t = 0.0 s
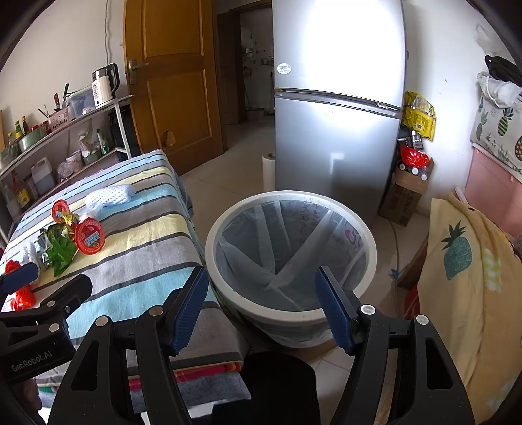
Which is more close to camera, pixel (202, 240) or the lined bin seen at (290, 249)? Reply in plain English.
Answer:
Pretty sure it's the lined bin seen at (290, 249).
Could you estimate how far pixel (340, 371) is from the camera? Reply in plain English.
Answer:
Around 45.1 cm.
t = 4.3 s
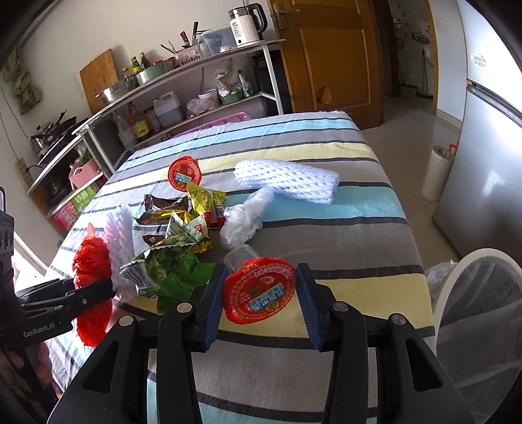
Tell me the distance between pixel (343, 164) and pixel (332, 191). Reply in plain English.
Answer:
The distance is about 8.1 cm.
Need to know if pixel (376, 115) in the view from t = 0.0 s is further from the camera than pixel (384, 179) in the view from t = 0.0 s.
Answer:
Nope.
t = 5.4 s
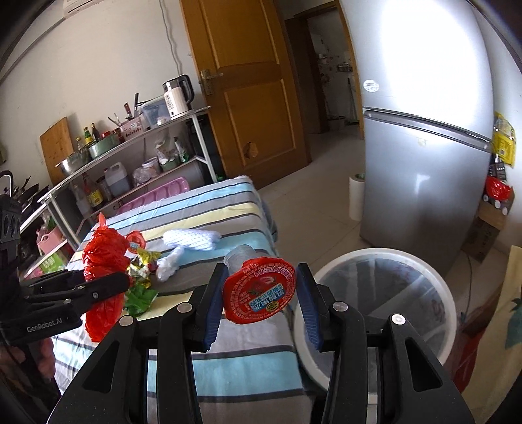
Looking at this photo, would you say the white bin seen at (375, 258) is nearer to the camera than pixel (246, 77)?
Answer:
Yep.
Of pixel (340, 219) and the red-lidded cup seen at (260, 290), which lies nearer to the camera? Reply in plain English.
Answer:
The red-lidded cup seen at (260, 290).
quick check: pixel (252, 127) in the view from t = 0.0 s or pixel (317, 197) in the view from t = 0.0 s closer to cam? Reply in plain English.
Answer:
Pixel (317, 197) in the view from t = 0.0 s is the nearer one.
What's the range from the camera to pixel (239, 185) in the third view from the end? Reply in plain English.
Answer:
That's 130.9 cm.
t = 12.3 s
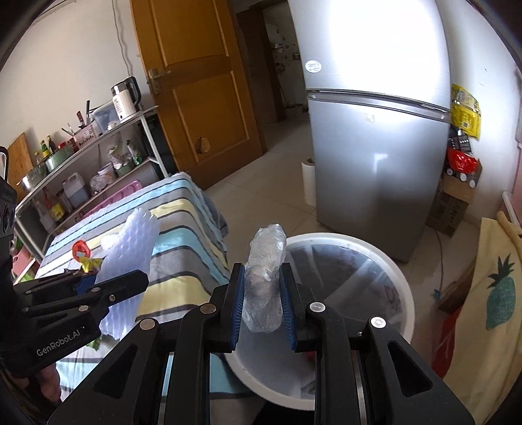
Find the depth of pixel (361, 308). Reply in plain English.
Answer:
Looks like 27.8 cm.
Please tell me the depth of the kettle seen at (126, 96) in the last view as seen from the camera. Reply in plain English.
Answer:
Depth: 73.4 cm.
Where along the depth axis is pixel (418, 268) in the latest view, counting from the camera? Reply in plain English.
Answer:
About 62.9 cm from the camera.
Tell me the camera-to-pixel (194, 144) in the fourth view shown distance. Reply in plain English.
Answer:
The camera is 127.8 cm from pixel (194, 144) in the fourth view shown.
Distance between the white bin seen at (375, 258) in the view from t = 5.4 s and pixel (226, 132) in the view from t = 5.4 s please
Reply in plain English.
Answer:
Around 122.6 cm, point to point.
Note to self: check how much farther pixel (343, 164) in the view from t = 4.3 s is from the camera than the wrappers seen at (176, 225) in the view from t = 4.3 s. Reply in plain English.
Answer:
My estimate is 6.8 cm.
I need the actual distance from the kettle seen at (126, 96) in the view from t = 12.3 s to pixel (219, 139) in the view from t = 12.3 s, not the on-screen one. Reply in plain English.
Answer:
I get 78.2 cm.
